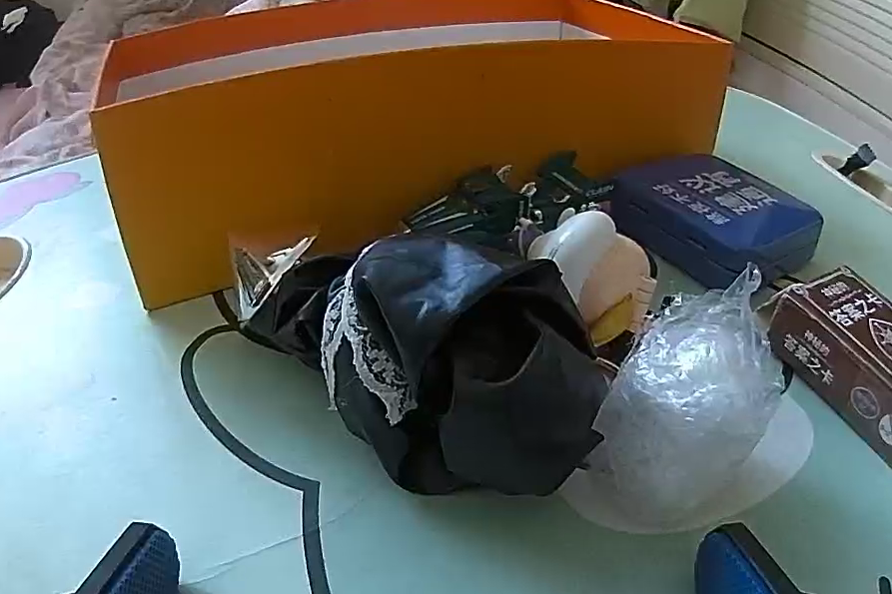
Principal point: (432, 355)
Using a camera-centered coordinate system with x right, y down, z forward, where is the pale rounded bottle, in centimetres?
[3.7, -2.8, 14.8]
